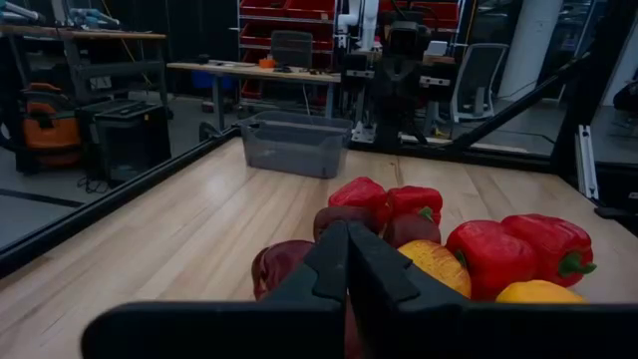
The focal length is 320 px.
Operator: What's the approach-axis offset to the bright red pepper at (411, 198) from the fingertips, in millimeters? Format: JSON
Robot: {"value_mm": 272}
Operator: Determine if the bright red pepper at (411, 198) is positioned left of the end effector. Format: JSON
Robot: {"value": false}
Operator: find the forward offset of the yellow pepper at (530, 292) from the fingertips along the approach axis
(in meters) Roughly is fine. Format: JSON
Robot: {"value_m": 0.11}
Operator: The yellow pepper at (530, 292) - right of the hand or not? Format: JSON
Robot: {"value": true}
